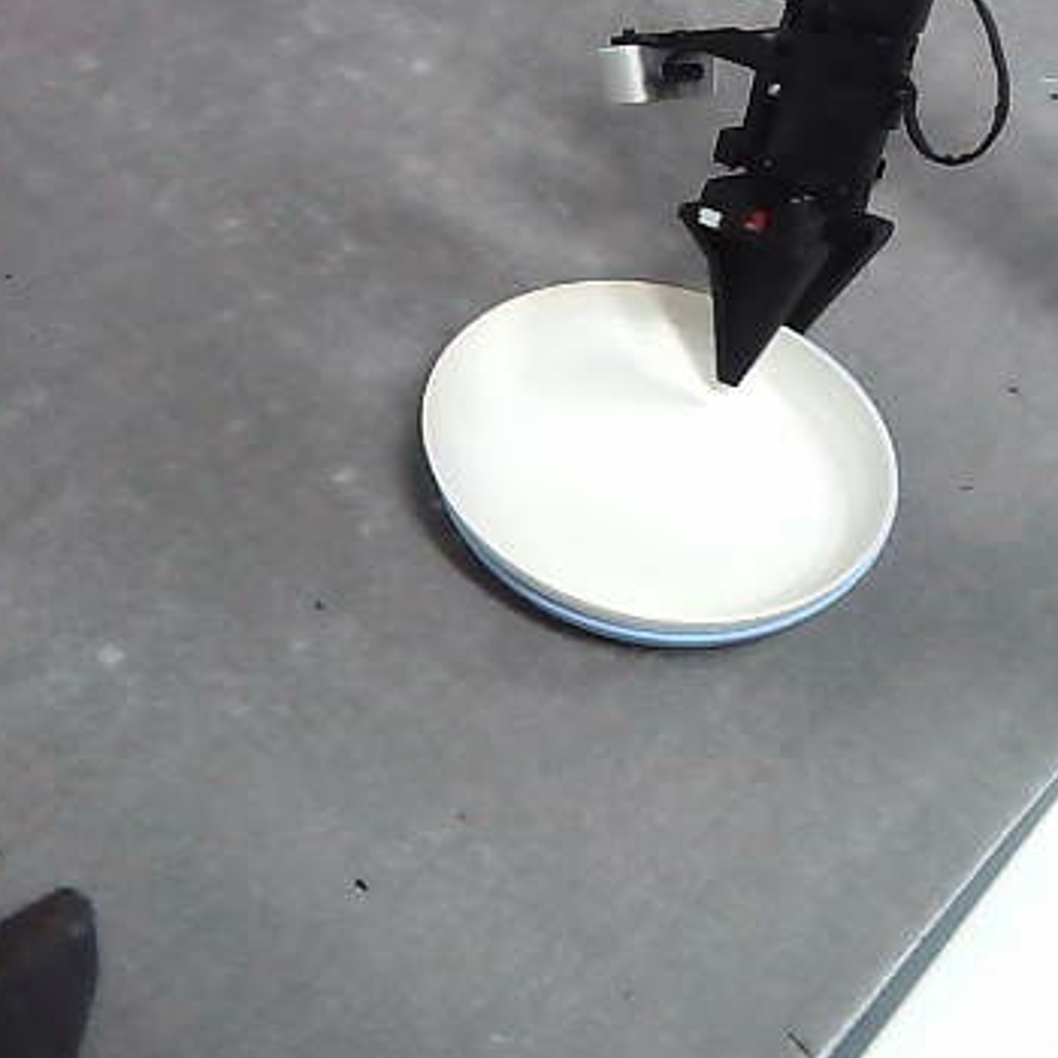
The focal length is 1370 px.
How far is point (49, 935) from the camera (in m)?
0.113
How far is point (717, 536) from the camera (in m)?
0.578
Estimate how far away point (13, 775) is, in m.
0.490
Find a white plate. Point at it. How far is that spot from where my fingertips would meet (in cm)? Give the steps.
Where the fingertips would meet: pixel (620, 920), depth ≈ 12.3 cm
White plate: pixel (642, 497), depth ≈ 58.6 cm
Ahead = object depth − fingertip depth = 58.6 − 12.3 = 46.3 cm
Right of the fingertips ≈ 1.3 cm
Down from the fingertips ≈ -7.0 cm
Distance = √(ahead² + right² + down²) = √(46.3² + 1.3² + (-7.0)²) = 46.8 cm
